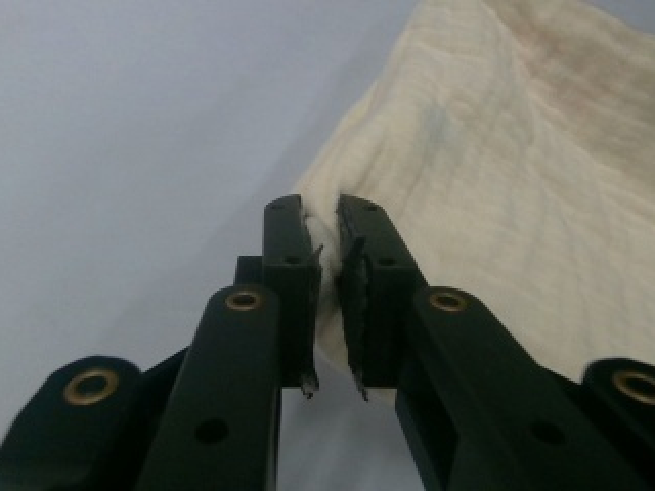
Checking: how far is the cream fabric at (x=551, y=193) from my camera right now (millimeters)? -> 178 mm
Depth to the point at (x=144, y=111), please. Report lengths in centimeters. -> 16.4 cm
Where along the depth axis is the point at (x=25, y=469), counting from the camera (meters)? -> 0.045 m
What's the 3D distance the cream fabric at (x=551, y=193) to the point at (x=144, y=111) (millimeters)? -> 160 mm
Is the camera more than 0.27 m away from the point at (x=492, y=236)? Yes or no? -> no
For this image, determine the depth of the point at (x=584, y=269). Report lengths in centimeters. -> 16.1 cm
